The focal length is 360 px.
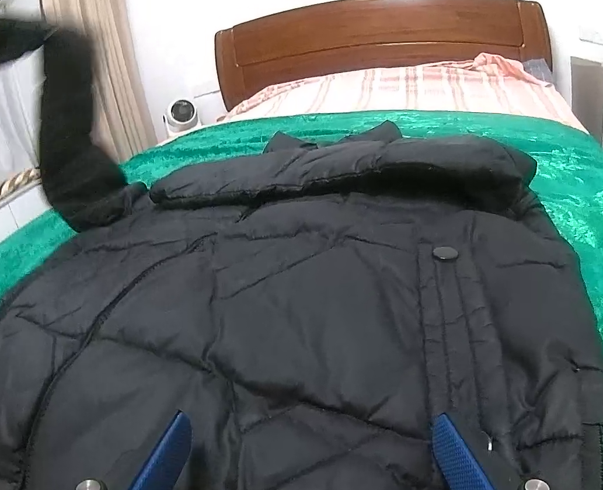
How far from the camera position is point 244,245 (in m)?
0.240

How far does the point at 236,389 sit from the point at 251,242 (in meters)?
0.125

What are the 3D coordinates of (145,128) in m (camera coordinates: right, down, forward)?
(-1.132, -0.897, 2.382)

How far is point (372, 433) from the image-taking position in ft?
0.356

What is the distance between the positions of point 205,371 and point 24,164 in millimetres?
2924

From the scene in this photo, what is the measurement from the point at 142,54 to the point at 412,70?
1.911 metres

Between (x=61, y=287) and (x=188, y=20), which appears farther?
(x=188, y=20)

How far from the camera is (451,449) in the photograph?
0.270 ft

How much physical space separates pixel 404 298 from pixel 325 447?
7.8 cm

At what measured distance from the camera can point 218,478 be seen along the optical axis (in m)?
0.100

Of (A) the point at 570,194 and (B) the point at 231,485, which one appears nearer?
(B) the point at 231,485

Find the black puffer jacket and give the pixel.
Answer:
(317, 337)

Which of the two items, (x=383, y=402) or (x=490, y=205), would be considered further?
(x=490, y=205)

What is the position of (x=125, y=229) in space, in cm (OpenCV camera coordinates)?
(-18.5, -2.3, 34.9)

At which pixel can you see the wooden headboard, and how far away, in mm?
(382, 42), 1610 mm

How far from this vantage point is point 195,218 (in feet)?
1.080

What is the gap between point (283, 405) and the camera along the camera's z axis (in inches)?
4.94

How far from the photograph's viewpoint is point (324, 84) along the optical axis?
1.548 metres

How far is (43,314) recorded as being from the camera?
0.224 m
